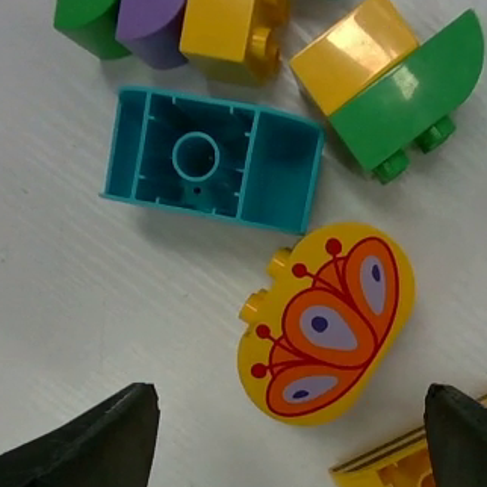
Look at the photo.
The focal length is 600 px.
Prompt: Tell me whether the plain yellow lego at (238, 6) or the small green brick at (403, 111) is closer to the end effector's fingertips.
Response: the small green brick

